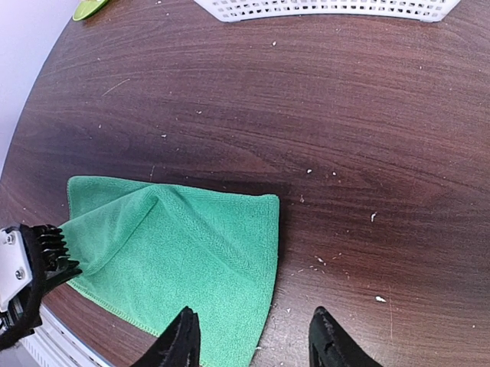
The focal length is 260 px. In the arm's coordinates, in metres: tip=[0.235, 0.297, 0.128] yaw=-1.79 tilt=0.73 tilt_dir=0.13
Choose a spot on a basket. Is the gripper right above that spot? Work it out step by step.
Basket: pixel (228, 11)
Going straight down, the gripper lands at: (295, 283)
Offset right in the picture ≈ -0.047 m
Offset up in the picture ≈ 0.285 m
Picture right, in the arm's axes = (cos(yaw), sin(yaw)) = (cos(-1.79), sin(-1.79)) = (-0.217, -0.976)
Picture up, in the arm's axes = (-sin(yaw), cos(yaw)) = (0.976, -0.217)
Move = offset right × picture right + offset up × picture up = -0.047 × (-0.217, -0.976) + 0.285 × (0.976, -0.217) = (0.288, -0.016) m
Goal = tip + move = (0.235, 0.297) + (0.288, -0.016) = (0.523, 0.281) m
Distance to move = √(0.288² + (-0.016)²) = 0.288 m
Lined up (within 0.02 m)? 0.288 ≥ 0.02, so no
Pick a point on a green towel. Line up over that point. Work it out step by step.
Green towel: pixel (158, 248)
Going straight down, the gripper lands at: (295, 283)
Offset right in the picture ≈ -0.128 m
Offset up in the picture ≈ 0.030 m
Picture right, in the arm's axes = (cos(yaw), sin(yaw)) = (cos(-1.79), sin(-1.79)) = (-0.217, -0.976)
Picture up, in the arm's axes = (-sin(yaw), cos(yaw)) = (0.976, -0.217)
Move = offset right × picture right + offset up × picture up = -0.128 × (-0.217, -0.976) + 0.030 × (0.976, -0.217) = (0.057, 0.118) m
Goal = tip + move = (0.235, 0.297) + (0.057, 0.118) = (0.292, 0.415) m
Distance to move = √(0.057² + 0.118²) = 0.131 m
Lined up to begin with (within 0.02 m)? 0.131 ≥ 0.02, so no
